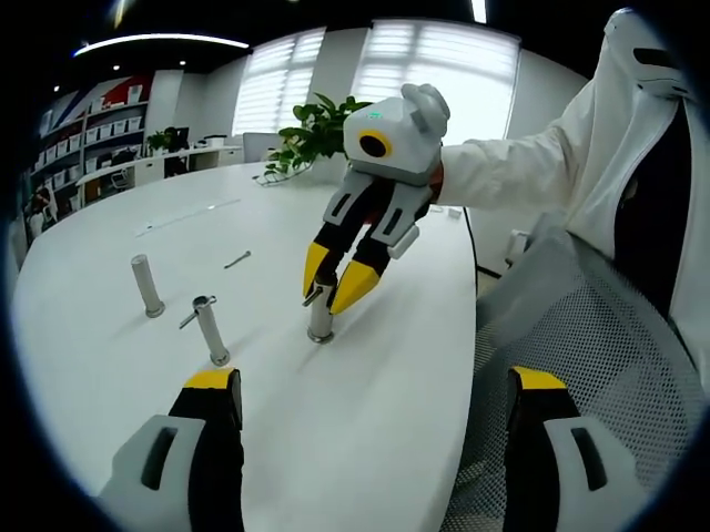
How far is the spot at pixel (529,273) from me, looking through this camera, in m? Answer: About 0.268 meters.
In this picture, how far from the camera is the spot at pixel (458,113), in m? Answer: Estimated at 1.898 meters.
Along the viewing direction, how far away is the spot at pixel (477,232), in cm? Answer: Somewhere near 229.9 centimeters.
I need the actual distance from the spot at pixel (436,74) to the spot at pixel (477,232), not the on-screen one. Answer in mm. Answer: Around 1799 millimeters, point to point.
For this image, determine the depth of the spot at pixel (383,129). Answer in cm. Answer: The spot at pixel (383,129) sits about 14.5 centimeters away.
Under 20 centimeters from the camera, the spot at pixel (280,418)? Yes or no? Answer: Yes.
